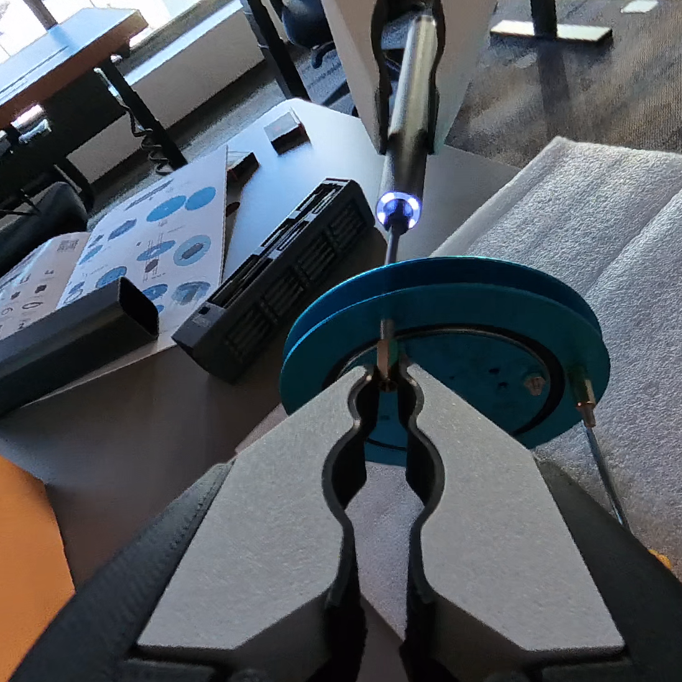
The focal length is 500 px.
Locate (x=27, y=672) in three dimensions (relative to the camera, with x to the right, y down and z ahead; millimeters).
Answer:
(-39, 42, 61)

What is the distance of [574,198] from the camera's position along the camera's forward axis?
1.048ft

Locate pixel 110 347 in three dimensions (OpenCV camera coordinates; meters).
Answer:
(-0.183, 0.011, 0.429)

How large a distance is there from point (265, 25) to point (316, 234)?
145.2cm

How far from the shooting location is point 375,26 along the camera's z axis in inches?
7.91

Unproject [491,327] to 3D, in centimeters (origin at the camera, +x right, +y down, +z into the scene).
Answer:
(4.5, -0.3, 14.7)

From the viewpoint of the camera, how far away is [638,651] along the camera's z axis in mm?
55

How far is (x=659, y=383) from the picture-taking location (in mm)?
212

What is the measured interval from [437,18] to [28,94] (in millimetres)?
1229

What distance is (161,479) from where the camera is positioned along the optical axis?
32.0cm

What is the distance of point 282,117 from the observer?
62.1 cm

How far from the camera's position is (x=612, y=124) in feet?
5.059

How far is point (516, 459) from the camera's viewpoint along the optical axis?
91mm

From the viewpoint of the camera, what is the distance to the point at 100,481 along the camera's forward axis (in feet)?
1.137
